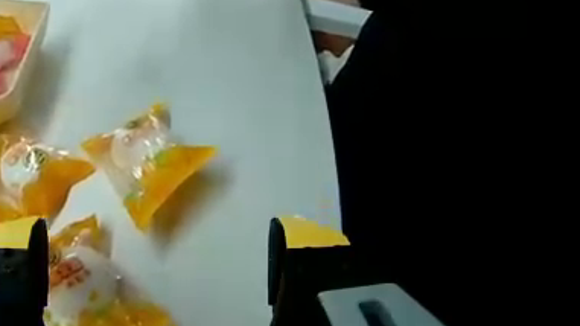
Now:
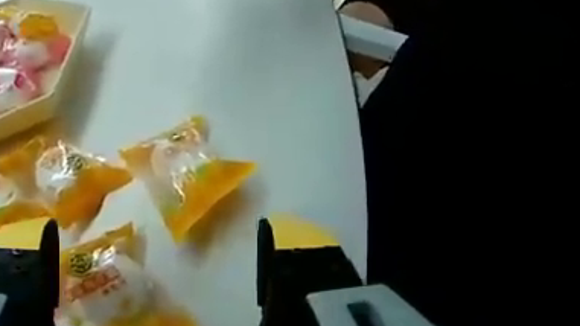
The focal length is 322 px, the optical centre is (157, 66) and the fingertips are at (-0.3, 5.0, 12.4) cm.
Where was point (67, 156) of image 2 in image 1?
[30, 151]
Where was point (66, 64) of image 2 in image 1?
[25, 62]
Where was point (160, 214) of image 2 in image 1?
[122, 203]
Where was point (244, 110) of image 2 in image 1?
[204, 95]
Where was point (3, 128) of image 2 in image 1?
out of view
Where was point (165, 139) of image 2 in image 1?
[124, 128]
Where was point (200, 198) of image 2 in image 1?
[160, 185]
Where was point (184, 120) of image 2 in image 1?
[145, 108]
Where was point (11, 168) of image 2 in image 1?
out of view
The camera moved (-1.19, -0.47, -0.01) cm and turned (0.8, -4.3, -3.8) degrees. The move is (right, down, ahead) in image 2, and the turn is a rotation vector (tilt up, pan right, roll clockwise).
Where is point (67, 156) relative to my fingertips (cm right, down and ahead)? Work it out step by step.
In image 1: (30, 151)
Lens distortion: too large to triangulate
Estimated depth ≈ 16.7 cm
Right of the camera ≈ -4.9 cm
Down from the camera ≈ 4.9 cm
From the fingertips = (right, down, depth) - fingertips = (-4.9, 4.9, 16.7) - (-0.3, 5.0, 12.4) = (-4.6, -0.1, 4.3) cm
Would closing now pinch that exact spot? no
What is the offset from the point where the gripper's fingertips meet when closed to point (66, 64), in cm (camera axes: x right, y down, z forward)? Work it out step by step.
In image 1: (25, 62)
Lens distortion: too large to triangulate
Estimated depth ≈ 21.5 cm
Right of the camera ≈ -6.3 cm
Down from the camera ≈ -0.1 cm
From the fingertips = (right, down, depth) - fingertips = (-6.3, -0.1, 21.5) - (-0.3, 5.0, 12.4) = (-6.0, -5.1, 9.1) cm
Would closing now pinch that exact spot? no
